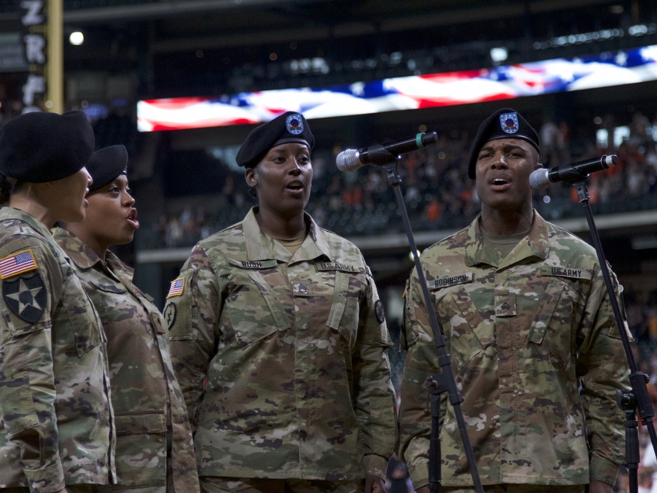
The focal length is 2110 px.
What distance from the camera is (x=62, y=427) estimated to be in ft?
19.9

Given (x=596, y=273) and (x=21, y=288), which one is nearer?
(x=21, y=288)

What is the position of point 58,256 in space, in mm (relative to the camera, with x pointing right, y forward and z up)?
(-789, 6142, -30)

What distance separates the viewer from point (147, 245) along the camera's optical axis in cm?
4583

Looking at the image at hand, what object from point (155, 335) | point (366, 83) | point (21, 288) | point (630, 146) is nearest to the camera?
point (21, 288)

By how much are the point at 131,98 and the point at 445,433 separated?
144 feet

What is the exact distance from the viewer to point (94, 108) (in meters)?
51.3

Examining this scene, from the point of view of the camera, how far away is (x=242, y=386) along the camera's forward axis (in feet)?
26.5

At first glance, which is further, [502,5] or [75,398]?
[502,5]

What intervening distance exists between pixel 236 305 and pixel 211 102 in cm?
4090

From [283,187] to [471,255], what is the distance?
0.80 metres

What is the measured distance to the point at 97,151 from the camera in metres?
8.12

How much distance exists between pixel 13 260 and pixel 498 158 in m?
2.79

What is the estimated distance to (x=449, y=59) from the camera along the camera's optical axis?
45697mm

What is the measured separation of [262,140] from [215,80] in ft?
141

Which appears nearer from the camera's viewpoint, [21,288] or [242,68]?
[21,288]

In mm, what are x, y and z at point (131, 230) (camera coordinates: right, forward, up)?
(-755, 8060, 62)

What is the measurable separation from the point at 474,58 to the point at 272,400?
122 feet

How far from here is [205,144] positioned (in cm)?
5180

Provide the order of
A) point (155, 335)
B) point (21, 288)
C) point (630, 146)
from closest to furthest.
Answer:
point (21, 288), point (155, 335), point (630, 146)

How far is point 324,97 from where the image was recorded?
4725 centimetres

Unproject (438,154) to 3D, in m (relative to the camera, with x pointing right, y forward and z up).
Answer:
(2.34, 44.76, 1.96)

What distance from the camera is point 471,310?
799 cm
